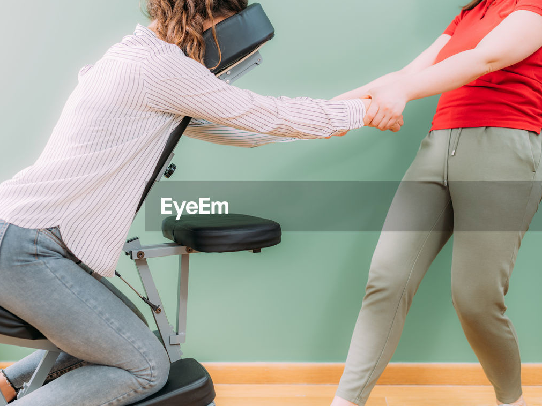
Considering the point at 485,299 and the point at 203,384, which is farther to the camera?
the point at 485,299

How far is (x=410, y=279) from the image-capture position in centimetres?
126

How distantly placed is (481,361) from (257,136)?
2.82 feet

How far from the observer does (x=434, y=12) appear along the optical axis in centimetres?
160

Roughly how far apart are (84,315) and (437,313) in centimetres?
128

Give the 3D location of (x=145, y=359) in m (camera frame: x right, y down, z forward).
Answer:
(-0.25, 0.32, 0.93)

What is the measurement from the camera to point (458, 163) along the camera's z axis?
122 centimetres

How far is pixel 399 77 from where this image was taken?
115 centimetres

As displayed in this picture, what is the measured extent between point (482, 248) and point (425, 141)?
33 cm

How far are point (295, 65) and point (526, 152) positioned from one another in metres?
0.78

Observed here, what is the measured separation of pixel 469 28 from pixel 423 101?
0.40m

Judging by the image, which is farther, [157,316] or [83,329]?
[157,316]

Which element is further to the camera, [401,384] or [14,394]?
[401,384]

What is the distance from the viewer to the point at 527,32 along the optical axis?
3.51 ft

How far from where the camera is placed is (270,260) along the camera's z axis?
1699mm

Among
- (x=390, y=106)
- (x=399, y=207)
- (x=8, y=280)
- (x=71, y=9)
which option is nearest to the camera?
(x=8, y=280)

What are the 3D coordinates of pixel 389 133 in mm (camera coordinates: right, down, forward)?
(410, -243, 1652)

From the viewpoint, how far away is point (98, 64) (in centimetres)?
93

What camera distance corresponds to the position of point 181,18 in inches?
37.4

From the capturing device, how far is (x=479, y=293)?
1195 millimetres

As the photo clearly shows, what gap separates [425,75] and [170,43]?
572 millimetres

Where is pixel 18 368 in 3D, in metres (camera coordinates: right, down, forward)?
(-0.64, 0.42, 1.17)

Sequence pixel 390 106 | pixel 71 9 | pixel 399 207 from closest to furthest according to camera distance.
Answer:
pixel 390 106 → pixel 399 207 → pixel 71 9
